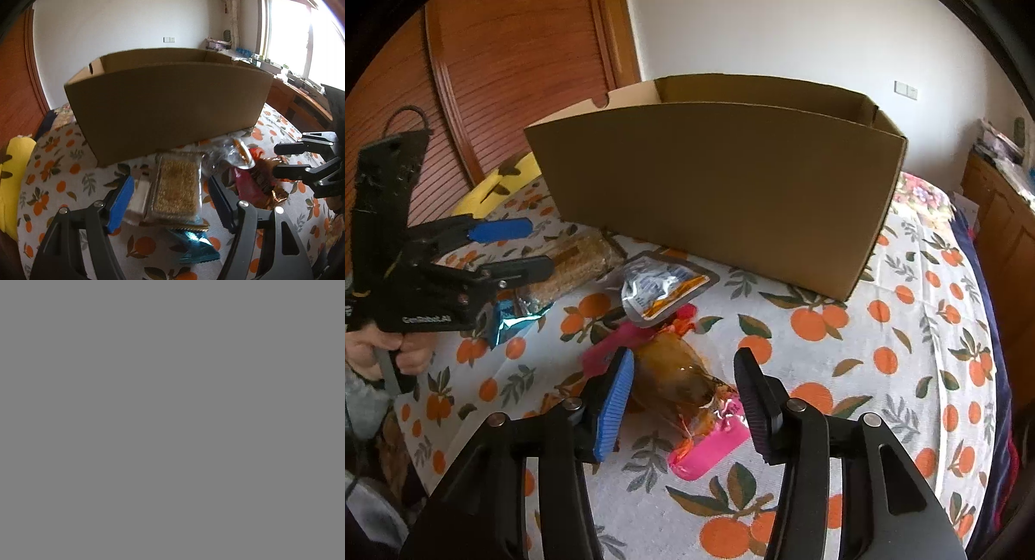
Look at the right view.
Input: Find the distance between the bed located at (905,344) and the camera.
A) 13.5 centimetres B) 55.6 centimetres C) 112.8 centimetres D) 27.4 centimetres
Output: A) 13.5 centimetres
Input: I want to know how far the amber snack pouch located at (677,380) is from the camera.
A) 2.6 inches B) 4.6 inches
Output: B) 4.6 inches
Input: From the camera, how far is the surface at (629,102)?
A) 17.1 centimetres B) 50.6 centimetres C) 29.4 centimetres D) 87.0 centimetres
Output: C) 29.4 centimetres
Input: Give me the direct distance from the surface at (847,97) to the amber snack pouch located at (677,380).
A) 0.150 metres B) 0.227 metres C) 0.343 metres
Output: C) 0.343 metres
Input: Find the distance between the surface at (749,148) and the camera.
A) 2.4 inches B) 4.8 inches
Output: B) 4.8 inches
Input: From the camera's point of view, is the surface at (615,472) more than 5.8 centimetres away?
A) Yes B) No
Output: A) Yes
